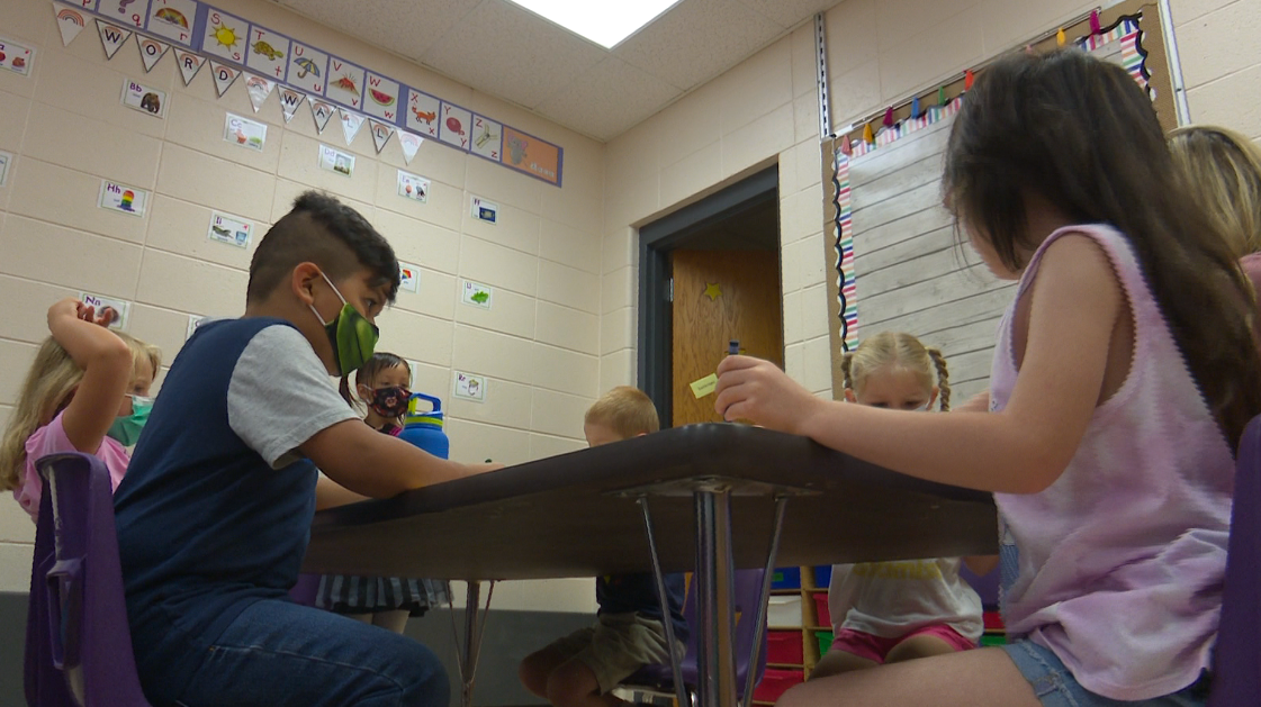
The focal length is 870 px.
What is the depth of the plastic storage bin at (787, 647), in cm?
293.9
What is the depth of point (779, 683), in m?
2.93
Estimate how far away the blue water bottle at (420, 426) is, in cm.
221.9
